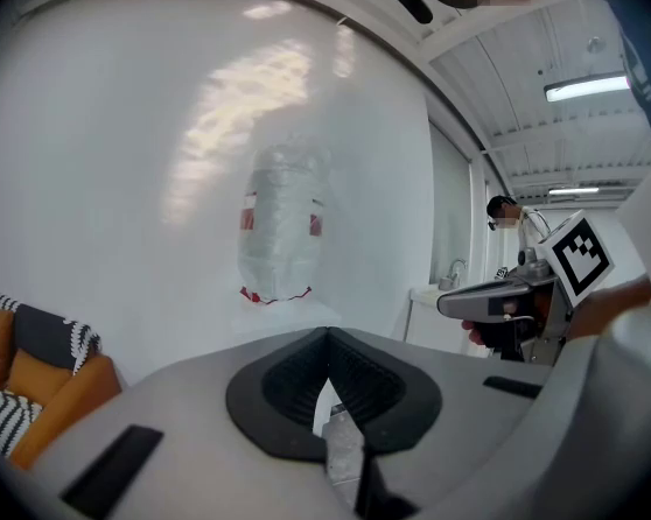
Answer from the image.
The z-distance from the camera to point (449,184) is 1.652 m.
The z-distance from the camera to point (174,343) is 0.522 m.
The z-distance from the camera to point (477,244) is 2.038 m.
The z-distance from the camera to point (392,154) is 0.919 m.
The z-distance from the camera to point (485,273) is 2.222 m.
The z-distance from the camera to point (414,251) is 1.085 m.
